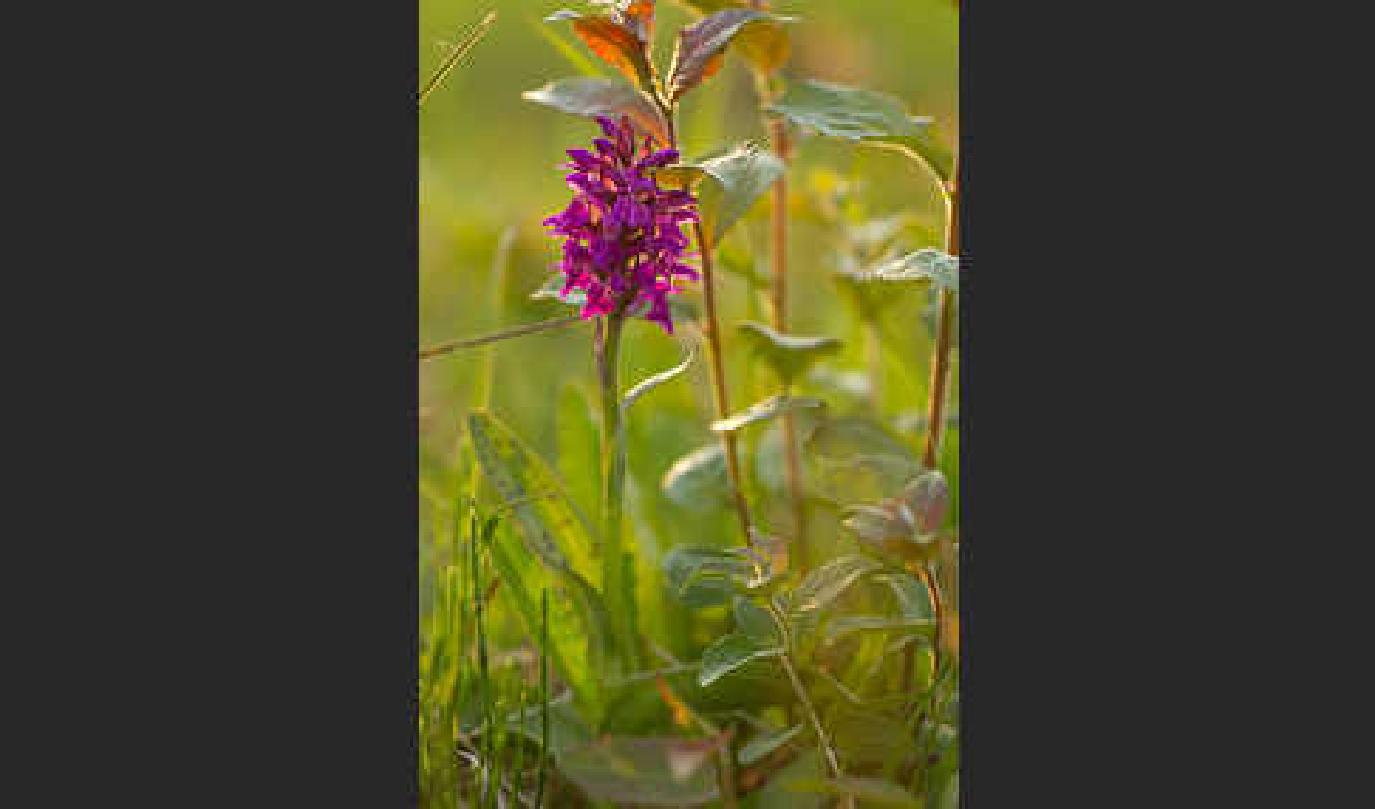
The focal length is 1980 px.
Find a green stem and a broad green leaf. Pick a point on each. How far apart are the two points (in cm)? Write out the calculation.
Green stem: at (615, 485), depth ≈ 64.4 cm
Broad green leaf: at (864, 120), depth ≈ 63.3 cm
Offset in the image plane ≈ 14.2 cm
Depth offset = 64.4 - 63.3 = 1.1 cm
Distance = √(offset in the image plane² + depth offset²) = √(14.2² + 1.1²) = 14.2 cm
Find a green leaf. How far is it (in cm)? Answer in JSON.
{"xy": [564, 618], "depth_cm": 67.7}
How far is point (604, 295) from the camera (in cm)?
61.6
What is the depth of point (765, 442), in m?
0.77
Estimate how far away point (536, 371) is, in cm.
87.1
